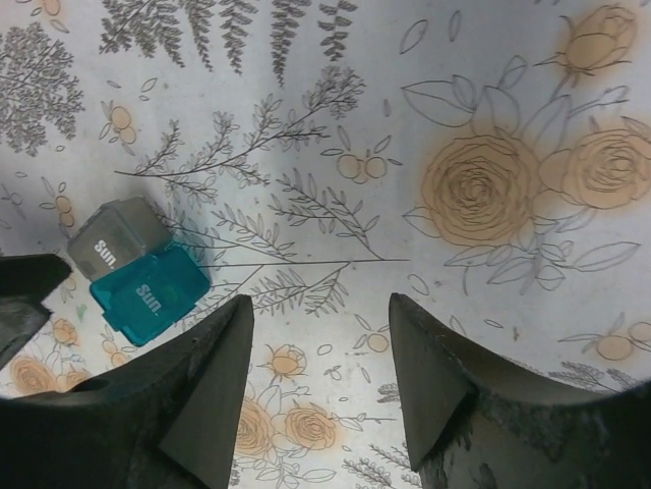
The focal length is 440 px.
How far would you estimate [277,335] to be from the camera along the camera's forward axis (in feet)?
0.677

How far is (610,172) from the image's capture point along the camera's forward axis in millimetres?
144

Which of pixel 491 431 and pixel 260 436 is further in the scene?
pixel 260 436

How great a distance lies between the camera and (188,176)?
0.630ft

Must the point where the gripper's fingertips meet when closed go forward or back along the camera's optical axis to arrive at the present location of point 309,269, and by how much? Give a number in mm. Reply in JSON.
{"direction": "forward", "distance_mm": 40}

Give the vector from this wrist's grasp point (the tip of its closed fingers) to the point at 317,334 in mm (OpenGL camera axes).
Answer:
(-2, -21, -50)

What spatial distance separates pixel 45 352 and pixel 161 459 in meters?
0.247

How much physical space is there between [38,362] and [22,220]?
0.313 feet

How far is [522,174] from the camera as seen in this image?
0.152 m

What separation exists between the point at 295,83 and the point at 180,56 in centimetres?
5.0

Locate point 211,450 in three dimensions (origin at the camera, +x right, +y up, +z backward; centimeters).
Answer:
(-2.5, -4.5, -9.5)

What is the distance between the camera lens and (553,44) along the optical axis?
137 millimetres

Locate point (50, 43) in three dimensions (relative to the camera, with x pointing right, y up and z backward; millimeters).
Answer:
(-121, 88, -191)

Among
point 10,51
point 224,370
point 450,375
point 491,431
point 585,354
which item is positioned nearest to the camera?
point 491,431

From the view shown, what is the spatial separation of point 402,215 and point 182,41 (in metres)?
0.110

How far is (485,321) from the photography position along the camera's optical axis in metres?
0.173

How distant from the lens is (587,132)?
0.142m

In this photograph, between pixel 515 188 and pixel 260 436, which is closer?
pixel 515 188

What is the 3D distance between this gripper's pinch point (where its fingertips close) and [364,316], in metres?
0.045

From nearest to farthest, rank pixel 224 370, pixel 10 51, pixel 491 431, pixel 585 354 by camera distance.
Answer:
1. pixel 491 431
2. pixel 224 370
3. pixel 585 354
4. pixel 10 51

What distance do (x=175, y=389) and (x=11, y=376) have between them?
0.283 metres

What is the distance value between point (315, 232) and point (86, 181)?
0.117 m

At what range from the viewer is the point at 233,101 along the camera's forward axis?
174 mm

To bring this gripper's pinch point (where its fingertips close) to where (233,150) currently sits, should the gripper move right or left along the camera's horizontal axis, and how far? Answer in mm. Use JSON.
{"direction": "left", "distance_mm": 36}

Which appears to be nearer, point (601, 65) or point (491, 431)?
point (491, 431)

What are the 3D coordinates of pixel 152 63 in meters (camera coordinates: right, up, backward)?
(-0.071, 0.074, -0.179)

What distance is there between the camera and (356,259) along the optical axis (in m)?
0.181
